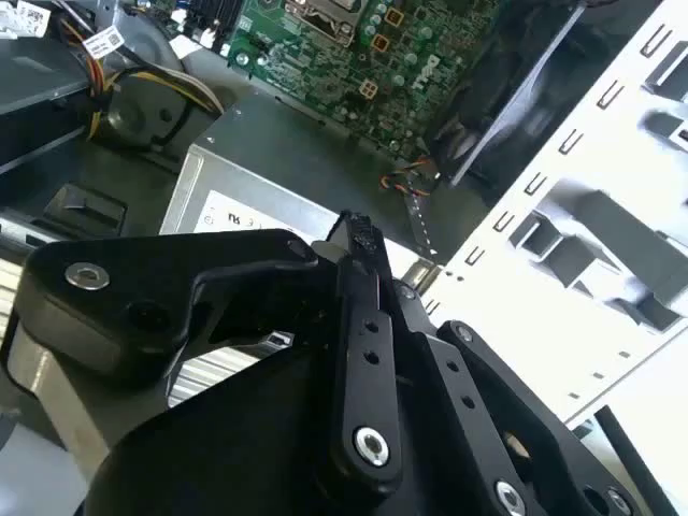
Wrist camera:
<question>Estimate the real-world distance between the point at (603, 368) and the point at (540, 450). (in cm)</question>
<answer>49.3 cm</answer>
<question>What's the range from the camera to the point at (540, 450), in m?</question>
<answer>0.087 m</answer>
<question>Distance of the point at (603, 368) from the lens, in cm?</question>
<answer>49.3 cm</answer>
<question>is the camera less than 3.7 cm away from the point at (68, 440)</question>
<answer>no</answer>
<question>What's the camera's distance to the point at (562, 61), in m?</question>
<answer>0.185 m</answer>
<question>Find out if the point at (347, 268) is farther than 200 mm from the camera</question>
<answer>no</answer>
